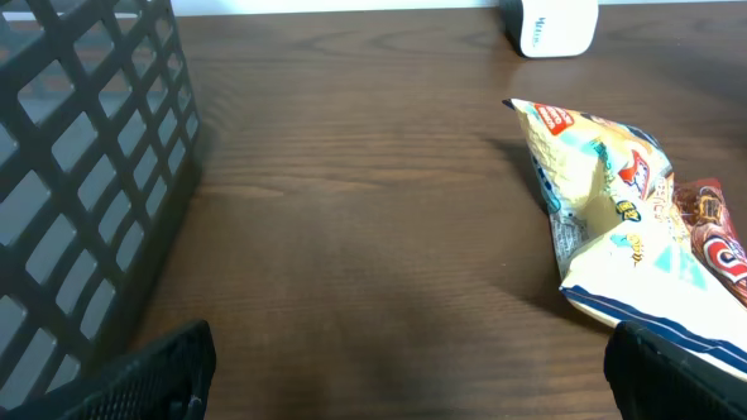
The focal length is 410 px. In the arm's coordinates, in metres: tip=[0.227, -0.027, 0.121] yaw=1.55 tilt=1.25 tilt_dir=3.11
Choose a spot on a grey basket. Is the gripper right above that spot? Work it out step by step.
Grey basket: pixel (99, 122)
Spot straight below the gripper: below the picture
Offset right in the picture: about -0.134 m
Offset up in the picture: about 0.103 m
Picture right, in the arm's axes = (cos(yaw), sin(yaw)) = (cos(1.55), sin(1.55)) = (0.021, 1.000)
Picture up, in the arm's axes = (-sin(yaw), cos(yaw)) = (-1.000, 0.021)
Move = offset right * picture right + offset up * picture up = -0.134 * (0.021, 1.000) + 0.103 * (-1.000, 0.021) = (-0.106, -0.132) m
Goal = tip + move = (0.227, -0.027) + (-0.106, -0.132) = (0.121, -0.159) m
Length of the move = sqrt((-0.106)^2 + (-0.132)^2) = 0.169 m
Lined up (within 0.02 m)? 0.169 >= 0.02, so no
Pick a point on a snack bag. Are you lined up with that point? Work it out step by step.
Snack bag: pixel (636, 278)
Spot straight below the gripper: below the picture
Offset right in the picture: about 0.105 m
Offset up in the picture: about 0.060 m
Picture right, in the arm's axes = (cos(yaw), sin(yaw)) = (cos(1.55), sin(1.55)) = (0.021, 1.000)
Picture up, in the arm's axes = (-sin(yaw), cos(yaw)) = (-1.000, 0.021)
Move = offset right * picture right + offset up * picture up = 0.105 * (0.021, 1.000) + 0.060 * (-1.000, 0.021) = (-0.058, 0.106) m
Goal = tip + move = (0.227, -0.027) + (-0.058, 0.106) = (0.169, 0.079) m
Length of the move = sqrt((-0.058)^2 + 0.106^2) = 0.121 m
Lined up (within 0.02 m)? 0.121 >= 0.02, so no
